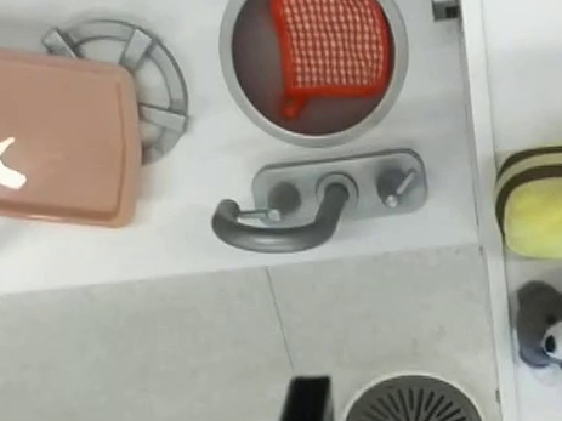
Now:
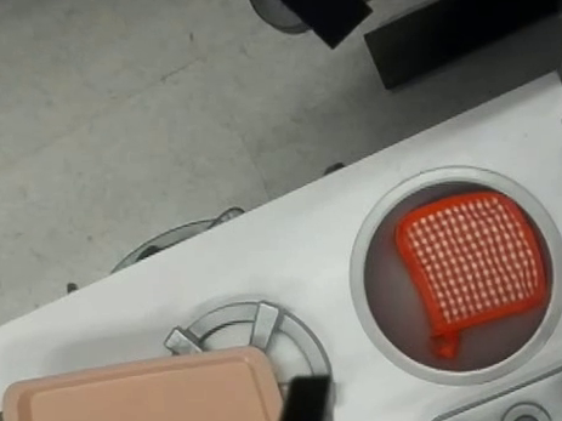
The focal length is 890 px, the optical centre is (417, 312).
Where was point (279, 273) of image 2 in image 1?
[159, 5]
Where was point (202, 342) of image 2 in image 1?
[76, 47]
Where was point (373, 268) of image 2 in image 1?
[244, 22]
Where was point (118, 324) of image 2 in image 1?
[1, 7]
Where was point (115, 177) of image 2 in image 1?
out of view
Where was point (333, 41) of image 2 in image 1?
out of view
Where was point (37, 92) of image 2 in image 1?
out of view
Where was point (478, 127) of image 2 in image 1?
out of view
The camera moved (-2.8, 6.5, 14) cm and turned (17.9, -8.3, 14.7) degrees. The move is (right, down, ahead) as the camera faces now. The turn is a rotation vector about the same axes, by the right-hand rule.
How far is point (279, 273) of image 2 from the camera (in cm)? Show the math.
Same point in image 1: (159, 5)
Lens distortion: small
Corrected for the turn = (159, 5) rotated by (-17.9, 8.3, -14.7) degrees = (272, 350)
Disparity in y = 350 − 273 = 77 px
Pixels from centre = 350 − 312 = 38 px
Depth = (focal length × move down − pixels from centre × move ahead) ÷ disparity = (890 × 6.5 − 38 × 14) ÷ 77 = (5785 − 532) ÷ 77 = 5253 ÷ 77 = 68.2 cm
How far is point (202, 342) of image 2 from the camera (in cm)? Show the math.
Same point in image 1: (76, 47)
Lens distortion: small
Corrected for the turn = (76, 47) rotated by (-17.9, 8.3, -14.7) degrees = (207, 407)
Disparity in y = 407 − 342 = 65 px
Pixels from centre = 407 − 312 = 95 px
Depth = (focal length × move down − pixels from centre × move ahead) ÷ disparity = (890 × 6.5 − 95 × 14) ÷ 65 = (5785 − 1330) ÷ 65 = 4455 ÷ 65 = 68.5 cm
